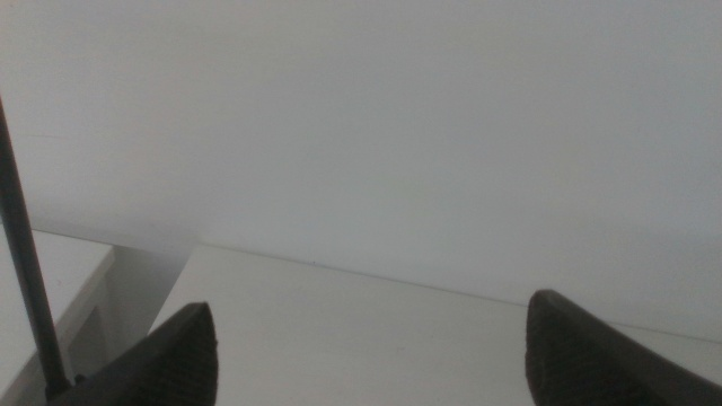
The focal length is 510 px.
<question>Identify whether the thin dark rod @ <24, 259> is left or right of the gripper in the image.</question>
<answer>left</answer>
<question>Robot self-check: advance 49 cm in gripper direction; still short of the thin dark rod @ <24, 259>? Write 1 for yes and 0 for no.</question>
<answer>0</answer>
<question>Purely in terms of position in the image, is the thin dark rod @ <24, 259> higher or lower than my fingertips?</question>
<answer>higher</answer>
